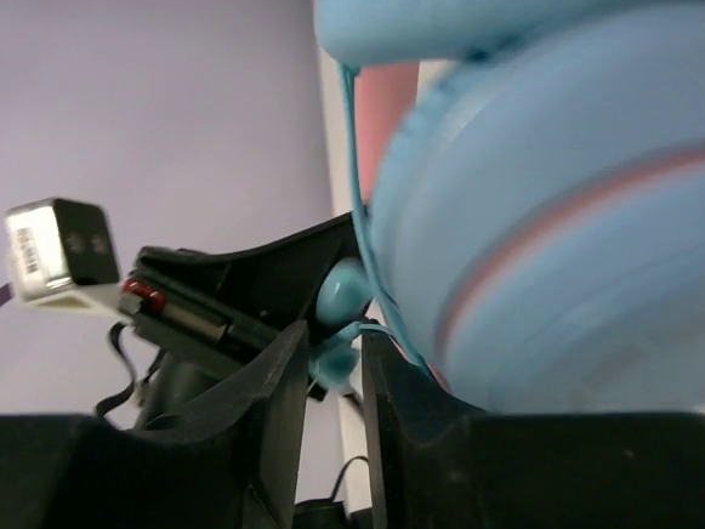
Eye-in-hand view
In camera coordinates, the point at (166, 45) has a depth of 0.675 meters.
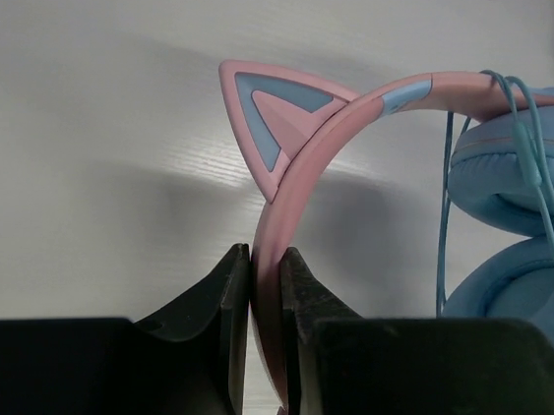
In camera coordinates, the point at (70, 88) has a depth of 0.204 meters.
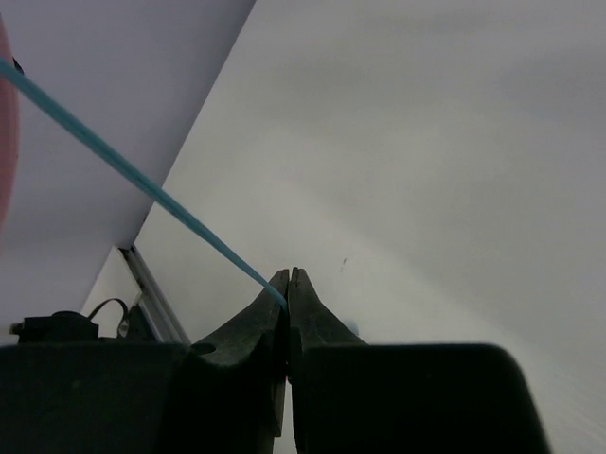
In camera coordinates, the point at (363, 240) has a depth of 0.318 meters.
